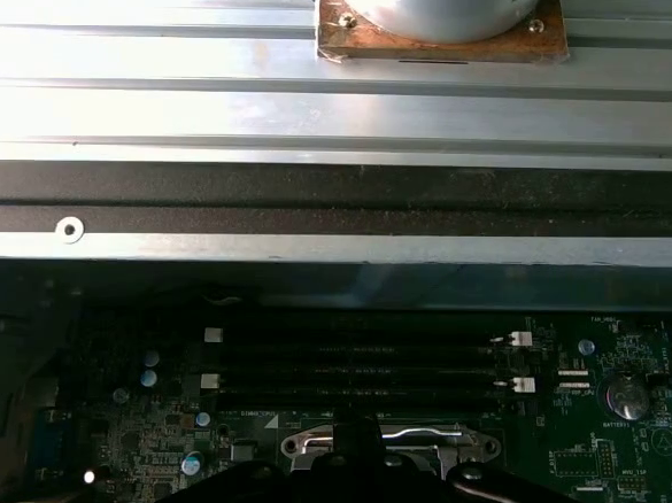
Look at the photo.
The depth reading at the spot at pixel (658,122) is 28.2 centimetres.
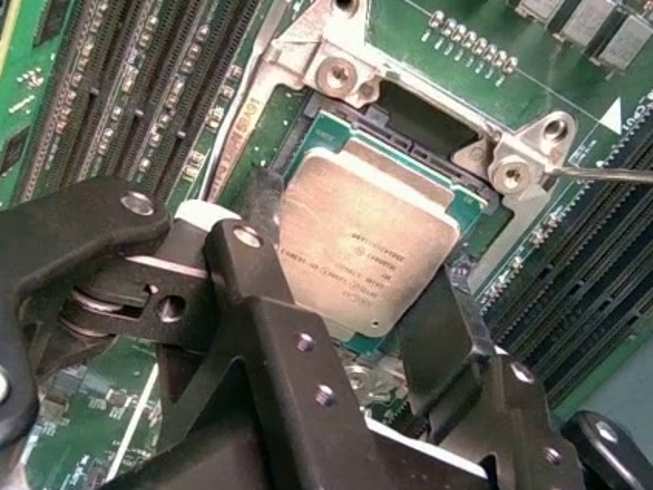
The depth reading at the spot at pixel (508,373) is 11.5 centimetres.
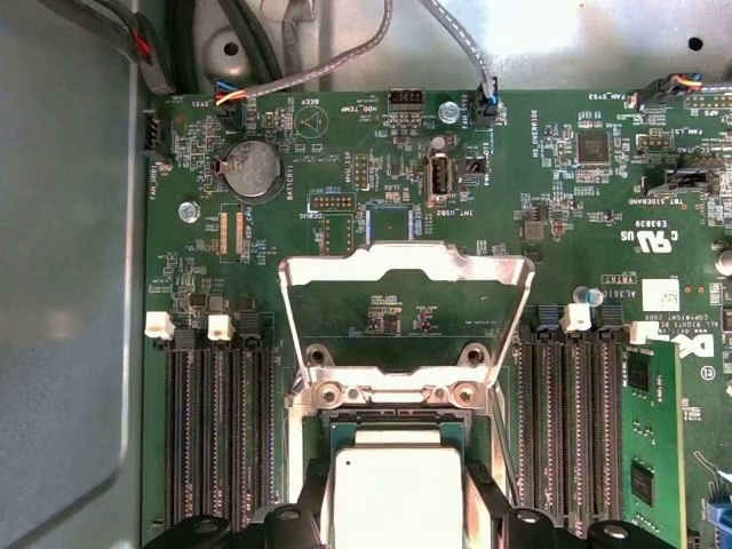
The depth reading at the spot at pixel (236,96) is 14.6 centimetres.
